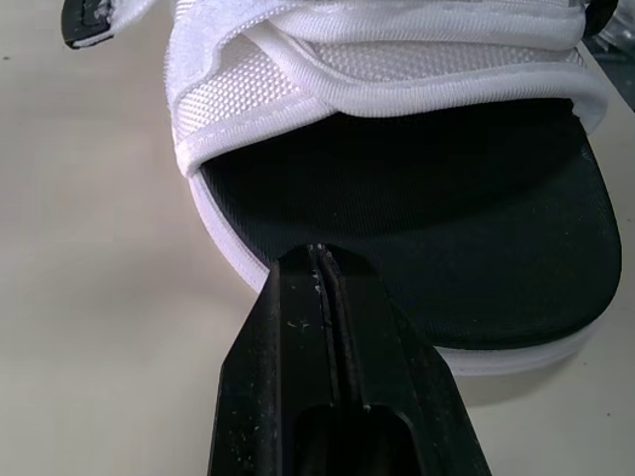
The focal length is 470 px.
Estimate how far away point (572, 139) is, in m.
0.119
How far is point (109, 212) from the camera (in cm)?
12.6
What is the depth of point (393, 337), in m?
0.065
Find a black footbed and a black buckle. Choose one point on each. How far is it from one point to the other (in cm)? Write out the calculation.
Black footbed: pixel (476, 205), depth ~ 11.2 cm
Black buckle: pixel (86, 13), depth ~ 13.5 cm
Offset across the image ~ 11.7 cm
Depth offset = 13.5 - 11.2 = 2.3 cm
Straight-line distance = sqrt(offset across the image**2 + depth offset**2) = sqrt(11.7**2 + 2.3**2) = 11.9 cm
